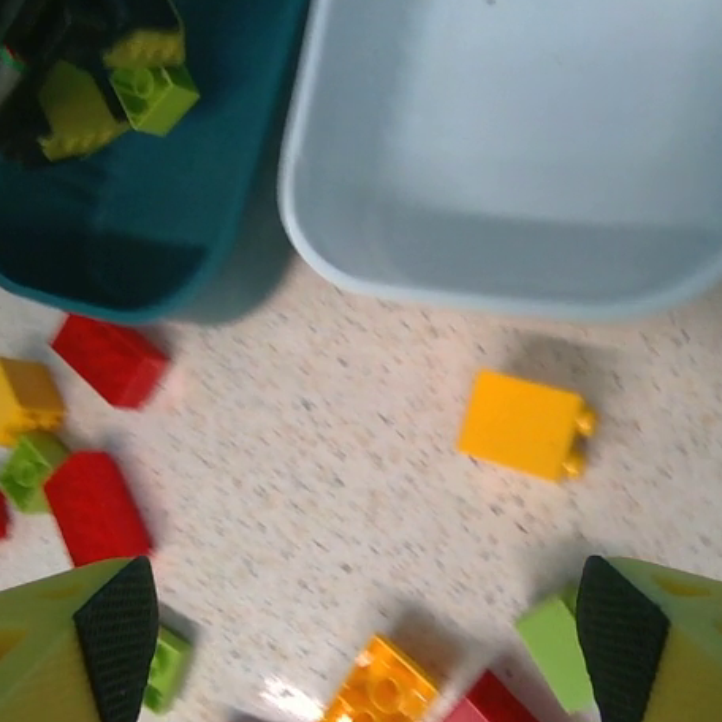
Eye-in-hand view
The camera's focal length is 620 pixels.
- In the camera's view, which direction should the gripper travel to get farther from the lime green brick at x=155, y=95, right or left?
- Right.
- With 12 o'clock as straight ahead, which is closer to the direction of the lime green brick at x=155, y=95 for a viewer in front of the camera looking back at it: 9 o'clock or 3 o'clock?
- 3 o'clock.
